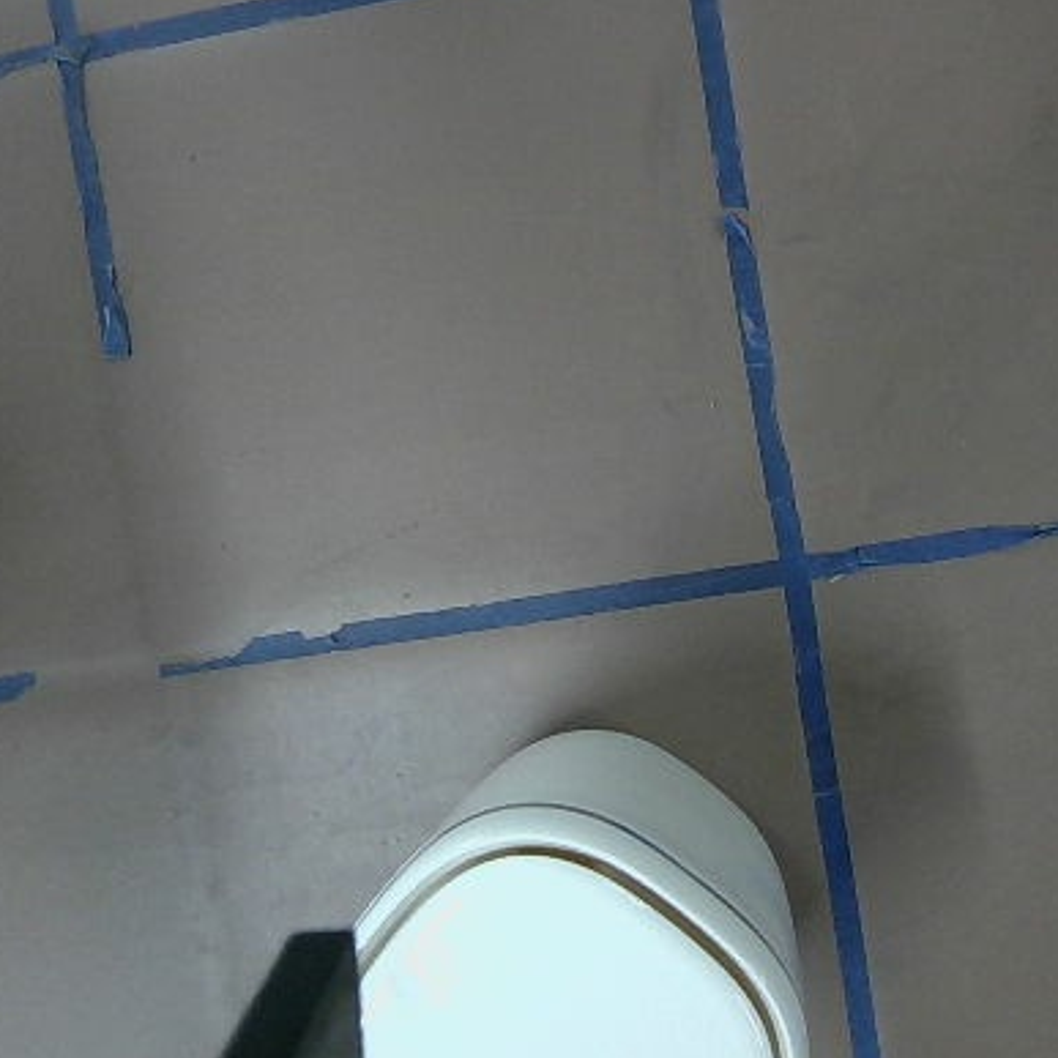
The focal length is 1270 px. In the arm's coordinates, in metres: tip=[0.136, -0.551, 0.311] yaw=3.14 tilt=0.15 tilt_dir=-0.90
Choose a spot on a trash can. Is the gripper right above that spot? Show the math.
Trash can: at (570, 991)
Spot straight below the gripper: (757, 652)
Gap right in the picture ≈ -0.050 m
Gap up in the picture ≈ -0.074 m
Picture right, in the arm's axes = (cos(yaw), sin(yaw)) = (cos(3.14), sin(3.14)) = (-1.000, 0.002)
Picture up, in the arm's axes = (-sin(yaw), cos(yaw)) = (-0.002, -1.000)
Move = gap right × picture right + gap up × picture up = -0.050 × (-1.000, 0.002) + (-0.074) × (-0.002, -1.000) = (0.050, 0.074) m
New position = tip + move = (0.136, -0.551) + (0.050, 0.074) = (0.186, -0.477) m
Length of the move = √(0.050² + 0.074²) = 0.089 m
Lined up (within 0.02 m)? 0.089 ≥ 0.02, so no
